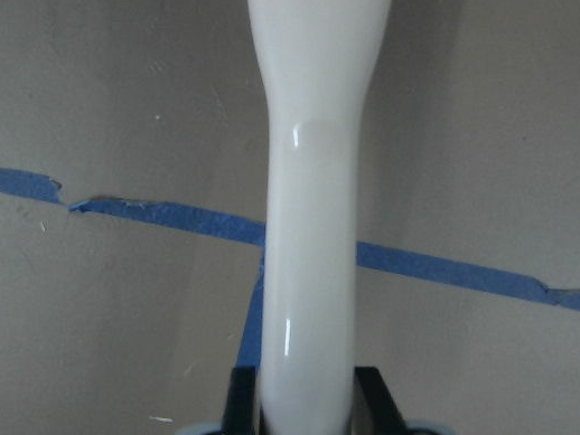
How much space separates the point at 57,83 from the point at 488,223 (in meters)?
0.165

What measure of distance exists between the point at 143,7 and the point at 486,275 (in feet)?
0.526

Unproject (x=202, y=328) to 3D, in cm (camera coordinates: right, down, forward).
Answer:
(-3.5, 4.4, 20.7)

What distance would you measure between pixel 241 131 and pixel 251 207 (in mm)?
29

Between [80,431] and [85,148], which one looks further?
[80,431]

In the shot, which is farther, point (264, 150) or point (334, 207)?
point (264, 150)

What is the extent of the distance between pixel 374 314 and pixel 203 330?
6.9 cm

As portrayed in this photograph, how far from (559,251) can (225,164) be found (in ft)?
0.433

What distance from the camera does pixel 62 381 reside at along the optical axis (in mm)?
211

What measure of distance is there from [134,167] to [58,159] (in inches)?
1.09

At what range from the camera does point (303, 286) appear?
5.21 inches

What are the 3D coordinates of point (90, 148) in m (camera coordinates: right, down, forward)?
(-0.072, -0.025, 0.185)

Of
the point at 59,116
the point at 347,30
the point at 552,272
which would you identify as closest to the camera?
the point at 347,30

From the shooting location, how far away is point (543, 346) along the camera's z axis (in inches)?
8.45

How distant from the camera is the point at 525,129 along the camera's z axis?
0.619 ft

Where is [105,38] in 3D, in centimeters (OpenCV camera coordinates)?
(-6.3, -6.1, 17.4)

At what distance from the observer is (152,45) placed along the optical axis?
0.175m

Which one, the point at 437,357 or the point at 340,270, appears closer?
the point at 340,270

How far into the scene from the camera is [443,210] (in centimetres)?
19.7

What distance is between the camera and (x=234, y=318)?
0.206 m

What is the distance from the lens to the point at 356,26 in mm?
128

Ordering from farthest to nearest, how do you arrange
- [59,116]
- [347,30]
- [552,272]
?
[552,272] → [59,116] → [347,30]

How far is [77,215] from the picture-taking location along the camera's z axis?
191 millimetres
